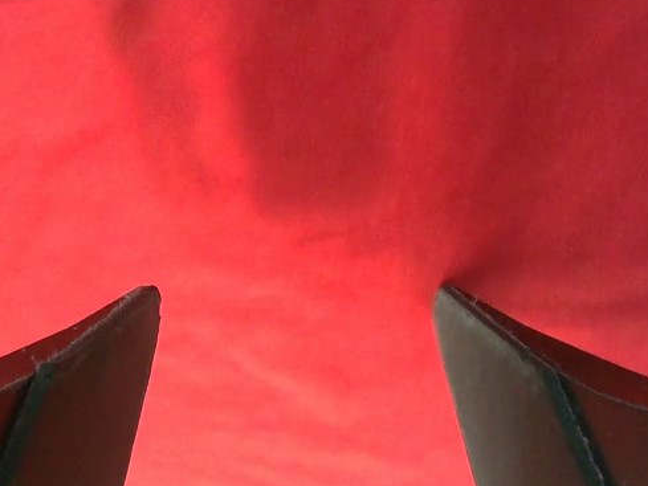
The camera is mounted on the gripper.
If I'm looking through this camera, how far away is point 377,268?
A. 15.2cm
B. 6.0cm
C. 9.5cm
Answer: A
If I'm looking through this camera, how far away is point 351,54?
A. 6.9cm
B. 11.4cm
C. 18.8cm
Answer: B
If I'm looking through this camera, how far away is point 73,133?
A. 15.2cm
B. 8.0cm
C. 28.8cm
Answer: A
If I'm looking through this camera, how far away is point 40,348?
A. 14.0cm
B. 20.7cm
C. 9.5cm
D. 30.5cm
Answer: C
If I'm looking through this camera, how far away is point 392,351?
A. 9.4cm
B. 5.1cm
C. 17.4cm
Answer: C
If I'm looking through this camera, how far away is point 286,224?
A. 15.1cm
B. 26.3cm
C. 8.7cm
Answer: A
